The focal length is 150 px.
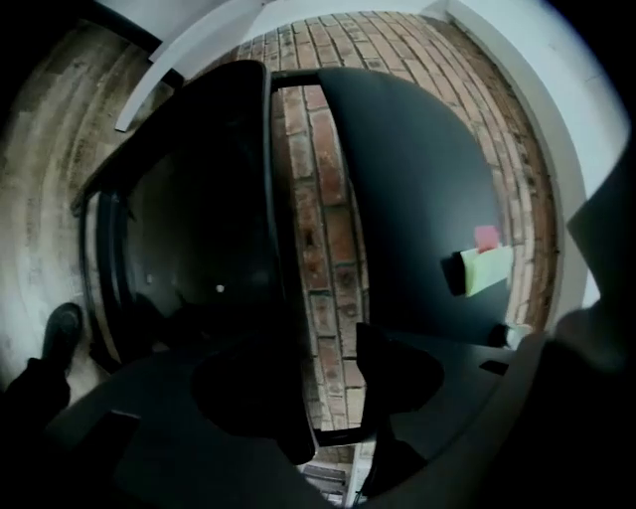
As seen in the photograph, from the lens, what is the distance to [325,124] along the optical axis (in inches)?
10.45

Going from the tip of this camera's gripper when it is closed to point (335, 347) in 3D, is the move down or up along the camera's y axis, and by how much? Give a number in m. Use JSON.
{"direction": "down", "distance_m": 0.171}

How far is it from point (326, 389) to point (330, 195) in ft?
1.67

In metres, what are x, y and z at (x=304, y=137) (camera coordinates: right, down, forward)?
(-0.027, -0.247, 0.277)

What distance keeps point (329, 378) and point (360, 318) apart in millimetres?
211

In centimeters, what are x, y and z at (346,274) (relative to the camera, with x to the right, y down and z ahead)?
(5.8, 4.5, 29.2)

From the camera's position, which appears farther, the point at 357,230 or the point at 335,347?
the point at 335,347

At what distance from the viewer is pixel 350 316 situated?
0.30 meters

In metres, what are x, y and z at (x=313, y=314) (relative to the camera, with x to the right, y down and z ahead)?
(-0.008, 0.139, 0.318)

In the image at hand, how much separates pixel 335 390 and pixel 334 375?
69mm

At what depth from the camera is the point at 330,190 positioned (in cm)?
28.1

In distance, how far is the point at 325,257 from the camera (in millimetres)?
298

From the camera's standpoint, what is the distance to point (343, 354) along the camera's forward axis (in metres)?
0.32

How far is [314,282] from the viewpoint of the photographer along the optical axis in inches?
12.15

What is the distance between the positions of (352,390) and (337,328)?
0.22m

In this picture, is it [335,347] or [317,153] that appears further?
[335,347]

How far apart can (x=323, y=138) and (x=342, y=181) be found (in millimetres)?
107

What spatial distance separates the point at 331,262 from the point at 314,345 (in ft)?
0.69

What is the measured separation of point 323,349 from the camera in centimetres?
32.5

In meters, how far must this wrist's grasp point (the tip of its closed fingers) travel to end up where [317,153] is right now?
0.31

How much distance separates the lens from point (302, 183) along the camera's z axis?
291 mm

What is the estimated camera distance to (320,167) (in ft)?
0.92

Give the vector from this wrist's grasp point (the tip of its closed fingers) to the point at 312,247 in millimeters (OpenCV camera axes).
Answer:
(-17, -64, 191)
